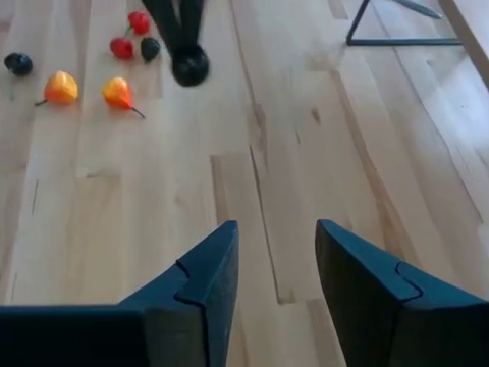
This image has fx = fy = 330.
[request] Moving the small dark blue berry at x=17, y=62 toward the small red stemmed fruit at x=122, y=50: is that a move to the left or to the right in this view?
[reply] right
[request] Which way in the image should the gripper move, vertically, to close in on the small dark blue berry? Reply with up or down.
[reply] up
